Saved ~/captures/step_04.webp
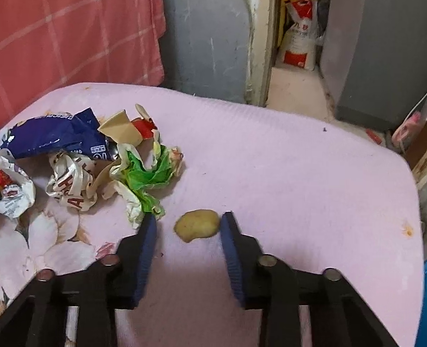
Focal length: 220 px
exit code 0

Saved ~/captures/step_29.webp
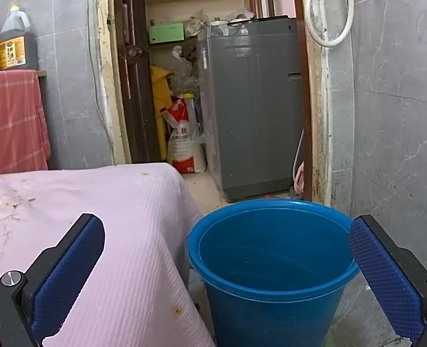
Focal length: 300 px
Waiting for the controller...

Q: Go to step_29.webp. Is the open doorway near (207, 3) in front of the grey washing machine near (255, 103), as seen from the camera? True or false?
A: False.
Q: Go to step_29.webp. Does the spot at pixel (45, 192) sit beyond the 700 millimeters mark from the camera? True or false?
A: False.
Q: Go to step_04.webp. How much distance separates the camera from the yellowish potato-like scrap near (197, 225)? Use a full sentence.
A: As far as I can tell, the yellowish potato-like scrap near (197, 225) is 119 millimeters from the camera.
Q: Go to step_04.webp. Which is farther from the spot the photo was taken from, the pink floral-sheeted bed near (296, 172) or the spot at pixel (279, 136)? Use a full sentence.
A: As for the pink floral-sheeted bed near (296, 172) and the spot at pixel (279, 136), the farther away is the spot at pixel (279, 136).
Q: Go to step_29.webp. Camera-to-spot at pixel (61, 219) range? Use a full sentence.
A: The spot at pixel (61, 219) has a depth from the camera of 346 millimeters.
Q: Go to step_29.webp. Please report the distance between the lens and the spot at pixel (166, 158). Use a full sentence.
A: The camera sees the spot at pixel (166, 158) at a depth of 1940 millimeters.
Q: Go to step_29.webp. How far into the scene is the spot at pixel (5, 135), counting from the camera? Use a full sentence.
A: The distance between the lens and the spot at pixel (5, 135) is 633 millimeters.
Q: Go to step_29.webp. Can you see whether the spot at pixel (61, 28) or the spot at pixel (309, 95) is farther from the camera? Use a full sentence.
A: Given the spot at pixel (61, 28) and the spot at pixel (309, 95), the farther one from the lens is the spot at pixel (309, 95).
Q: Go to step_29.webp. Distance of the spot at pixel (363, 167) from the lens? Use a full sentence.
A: The distance between the lens and the spot at pixel (363, 167) is 932 millimeters.
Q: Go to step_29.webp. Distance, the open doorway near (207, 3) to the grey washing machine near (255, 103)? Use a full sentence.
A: The direct distance between the open doorway near (207, 3) and the grey washing machine near (255, 103) works out to 1194 millimeters.
